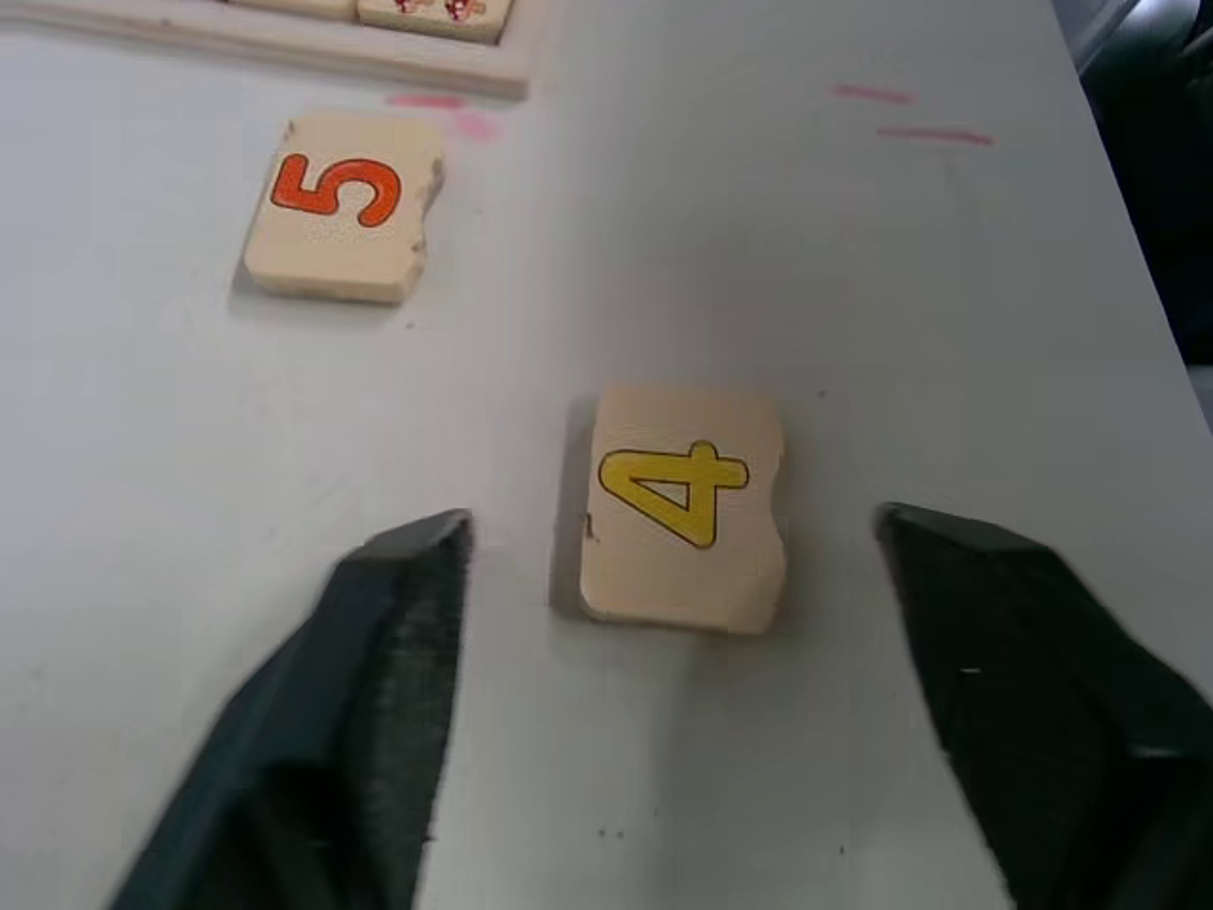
- the number tile near x=679, y=541 measured width: 2.6cm.
- range to the number tile near x=679, y=541: 10.4cm.
- estimated 3D distance, the puzzle board near x=275, y=36 to the number tile near x=679, y=541: 12.3cm.
